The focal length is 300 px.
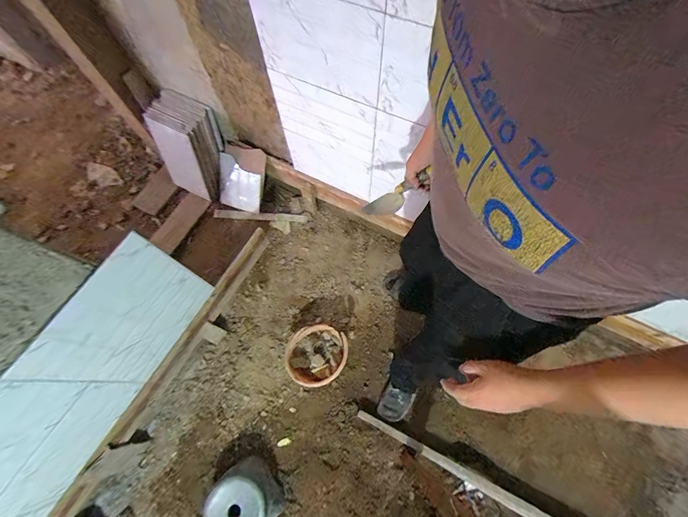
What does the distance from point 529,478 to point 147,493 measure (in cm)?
156.6

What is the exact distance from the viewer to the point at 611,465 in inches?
48.91

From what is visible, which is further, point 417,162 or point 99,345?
point 99,345

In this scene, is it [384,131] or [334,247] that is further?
[334,247]

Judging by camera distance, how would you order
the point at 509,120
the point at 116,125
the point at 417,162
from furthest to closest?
the point at 116,125, the point at 417,162, the point at 509,120

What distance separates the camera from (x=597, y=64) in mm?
151

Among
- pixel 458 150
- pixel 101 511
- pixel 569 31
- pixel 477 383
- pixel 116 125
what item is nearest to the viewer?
pixel 569 31

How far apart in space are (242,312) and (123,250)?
2.460 ft

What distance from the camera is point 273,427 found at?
130.3 cm

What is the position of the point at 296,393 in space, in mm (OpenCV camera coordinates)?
(-212, 599, 1352)

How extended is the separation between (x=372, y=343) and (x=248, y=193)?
40.43 inches

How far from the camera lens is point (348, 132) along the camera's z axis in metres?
1.066

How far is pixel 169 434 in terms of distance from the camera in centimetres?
130.9

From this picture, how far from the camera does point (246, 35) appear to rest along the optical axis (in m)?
0.988

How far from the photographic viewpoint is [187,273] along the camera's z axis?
3.407 feet

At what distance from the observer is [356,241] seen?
161.0 centimetres

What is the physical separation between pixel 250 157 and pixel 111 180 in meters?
0.950

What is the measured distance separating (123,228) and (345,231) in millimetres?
1133

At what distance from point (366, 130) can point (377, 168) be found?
0.507 feet

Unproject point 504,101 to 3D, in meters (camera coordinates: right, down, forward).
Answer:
(0.113, -0.111, 0.216)

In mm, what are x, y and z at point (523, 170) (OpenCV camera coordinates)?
(125, -61, 213)

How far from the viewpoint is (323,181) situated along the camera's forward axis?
1465 millimetres

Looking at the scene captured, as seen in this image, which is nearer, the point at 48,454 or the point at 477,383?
the point at 477,383
